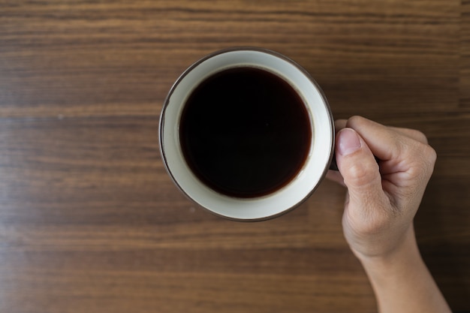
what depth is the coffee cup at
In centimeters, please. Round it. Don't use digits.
thirty-three centimetres
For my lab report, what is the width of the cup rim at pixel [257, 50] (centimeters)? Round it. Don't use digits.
nine centimetres
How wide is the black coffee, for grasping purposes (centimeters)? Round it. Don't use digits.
seven centimetres
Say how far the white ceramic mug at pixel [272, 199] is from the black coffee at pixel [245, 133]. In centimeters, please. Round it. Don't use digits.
four centimetres
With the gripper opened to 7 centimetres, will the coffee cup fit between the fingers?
no
